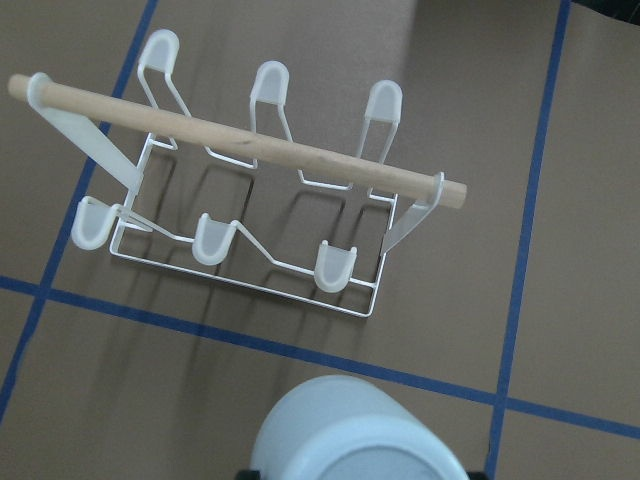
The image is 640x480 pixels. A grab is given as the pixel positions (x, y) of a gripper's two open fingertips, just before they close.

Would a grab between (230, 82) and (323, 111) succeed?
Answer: Yes

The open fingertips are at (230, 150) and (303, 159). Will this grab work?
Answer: No

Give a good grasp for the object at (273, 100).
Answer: [[240, 101], [305, 113]]

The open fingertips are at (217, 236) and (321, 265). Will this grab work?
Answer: No

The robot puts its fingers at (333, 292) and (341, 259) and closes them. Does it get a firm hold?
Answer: No

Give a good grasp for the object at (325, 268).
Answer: [[295, 268], [367, 281]]

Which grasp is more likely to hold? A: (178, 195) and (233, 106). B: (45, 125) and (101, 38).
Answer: A

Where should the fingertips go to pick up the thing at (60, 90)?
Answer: [[200, 180], [227, 124]]

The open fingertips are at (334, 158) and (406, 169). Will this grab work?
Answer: No

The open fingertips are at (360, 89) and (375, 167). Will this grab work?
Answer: Yes

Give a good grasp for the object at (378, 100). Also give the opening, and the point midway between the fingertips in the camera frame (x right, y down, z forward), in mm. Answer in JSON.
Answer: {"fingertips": [[344, 118], [409, 131]], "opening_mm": 43, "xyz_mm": [36, -73, 297]}

